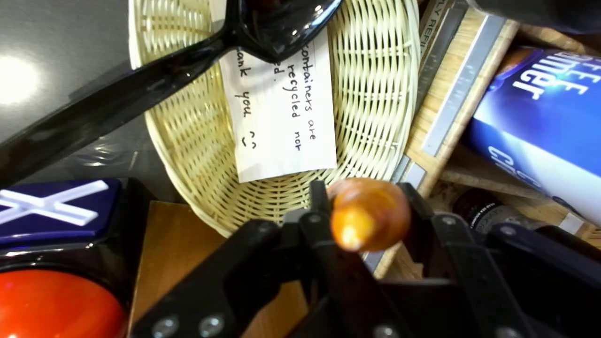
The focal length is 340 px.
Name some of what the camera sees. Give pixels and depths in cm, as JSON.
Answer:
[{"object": "blue creamer box", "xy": [559, 112], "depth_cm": 16.9}, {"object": "red dome button", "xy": [51, 305], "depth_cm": 18.4}, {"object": "paper note", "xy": [286, 118], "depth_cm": 25.1}, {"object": "black ladle", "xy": [197, 58], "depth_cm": 19.6}]

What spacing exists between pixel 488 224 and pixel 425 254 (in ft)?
0.585

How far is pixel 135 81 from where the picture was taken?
0.592ft

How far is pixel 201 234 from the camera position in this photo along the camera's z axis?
0.832ft

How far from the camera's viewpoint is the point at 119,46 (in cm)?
21.9

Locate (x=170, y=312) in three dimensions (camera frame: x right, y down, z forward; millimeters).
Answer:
(-31, 35, 83)

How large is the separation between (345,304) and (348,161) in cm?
18.7

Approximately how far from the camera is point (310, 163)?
0.258m

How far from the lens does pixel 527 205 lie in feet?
0.961

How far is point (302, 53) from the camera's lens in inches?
9.32

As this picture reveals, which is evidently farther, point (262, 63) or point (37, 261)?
point (262, 63)

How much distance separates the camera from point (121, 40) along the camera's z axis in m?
0.218

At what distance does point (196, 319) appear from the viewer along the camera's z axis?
0.267 feet

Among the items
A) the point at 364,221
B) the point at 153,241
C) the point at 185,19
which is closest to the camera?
the point at 364,221

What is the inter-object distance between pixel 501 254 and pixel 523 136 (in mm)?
96

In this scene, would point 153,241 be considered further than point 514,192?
No

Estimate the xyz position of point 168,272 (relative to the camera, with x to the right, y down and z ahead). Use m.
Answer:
(-0.082, 0.064, 0.214)

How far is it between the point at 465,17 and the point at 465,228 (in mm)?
164
